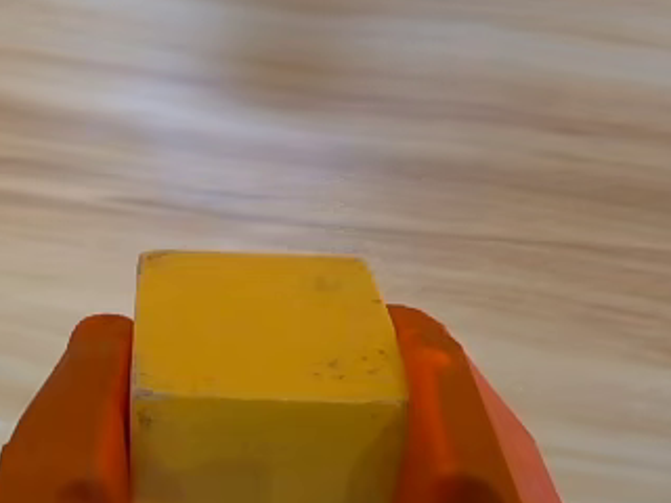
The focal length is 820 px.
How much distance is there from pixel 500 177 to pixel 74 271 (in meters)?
0.140

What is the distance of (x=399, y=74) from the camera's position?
0.248 metres

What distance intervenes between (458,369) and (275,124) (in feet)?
0.462

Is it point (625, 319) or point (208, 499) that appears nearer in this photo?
point (208, 499)

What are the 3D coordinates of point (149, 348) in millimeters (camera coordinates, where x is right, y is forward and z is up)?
(-29, 127, -15)

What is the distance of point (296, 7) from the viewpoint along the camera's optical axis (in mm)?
238

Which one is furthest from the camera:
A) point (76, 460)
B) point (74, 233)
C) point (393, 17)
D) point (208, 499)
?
point (74, 233)

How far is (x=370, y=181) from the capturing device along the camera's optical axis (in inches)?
10.29

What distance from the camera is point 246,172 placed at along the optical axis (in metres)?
0.257

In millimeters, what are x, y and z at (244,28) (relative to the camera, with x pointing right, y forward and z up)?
(-27, 239, 64)

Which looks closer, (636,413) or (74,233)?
(74,233)

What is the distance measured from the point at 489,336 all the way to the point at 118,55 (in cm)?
15.2

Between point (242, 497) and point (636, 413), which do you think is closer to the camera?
point (242, 497)

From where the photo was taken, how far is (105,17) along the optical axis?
235mm

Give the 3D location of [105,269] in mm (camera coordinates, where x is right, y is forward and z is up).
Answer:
(-77, 268, -6)

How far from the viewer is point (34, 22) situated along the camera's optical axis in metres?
0.234

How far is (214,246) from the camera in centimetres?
26.7

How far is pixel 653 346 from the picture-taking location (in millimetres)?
292

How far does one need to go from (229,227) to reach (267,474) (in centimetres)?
14.4

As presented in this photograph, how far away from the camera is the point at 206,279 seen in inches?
5.63

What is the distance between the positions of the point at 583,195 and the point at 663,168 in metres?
0.024

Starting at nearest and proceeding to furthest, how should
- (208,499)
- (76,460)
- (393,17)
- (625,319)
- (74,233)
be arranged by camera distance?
(76,460), (208,499), (393,17), (74,233), (625,319)

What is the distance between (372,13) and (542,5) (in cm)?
4.7
